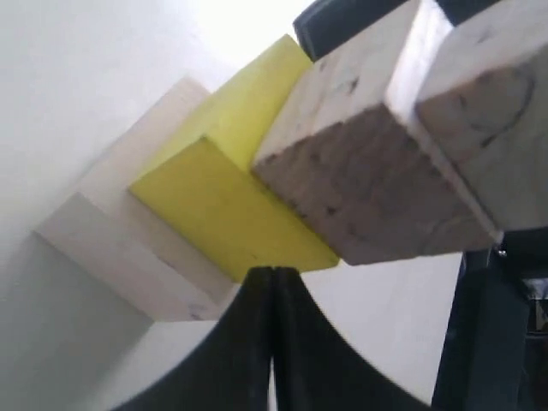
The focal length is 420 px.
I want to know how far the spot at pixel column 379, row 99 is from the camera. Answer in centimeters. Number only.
9.1
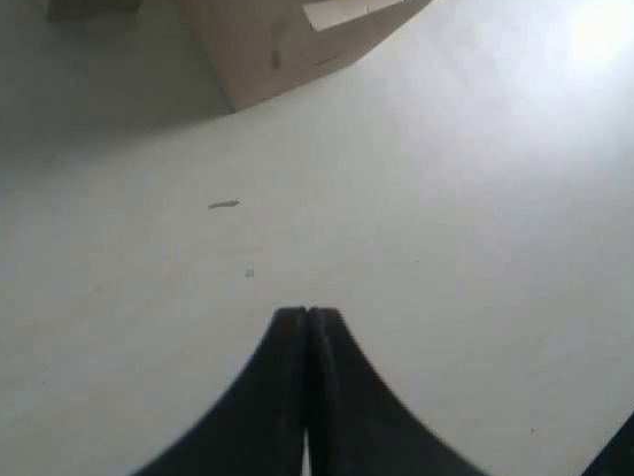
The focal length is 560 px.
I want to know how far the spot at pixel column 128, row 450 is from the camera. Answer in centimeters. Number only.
21.5
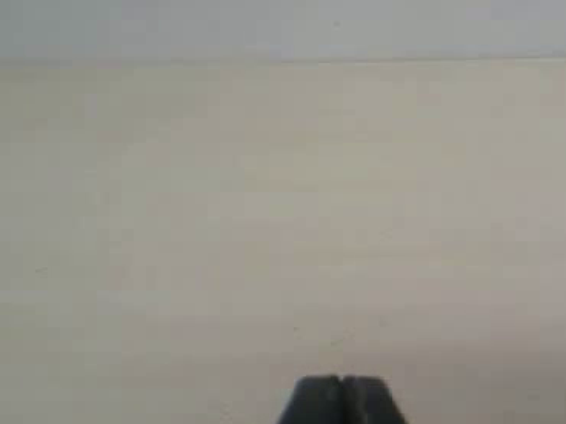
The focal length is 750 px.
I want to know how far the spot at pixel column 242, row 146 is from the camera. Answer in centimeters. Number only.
54.2
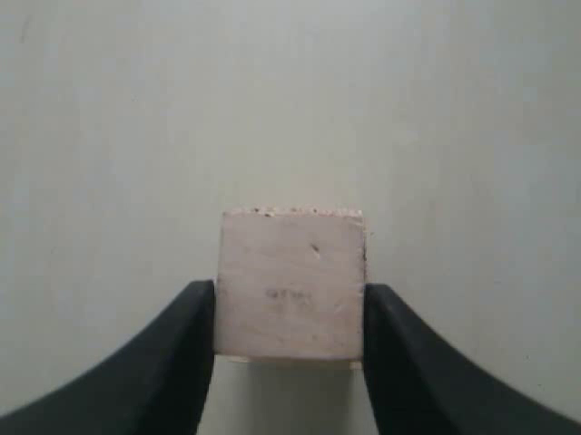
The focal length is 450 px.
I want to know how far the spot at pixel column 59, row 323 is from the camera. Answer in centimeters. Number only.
34.6
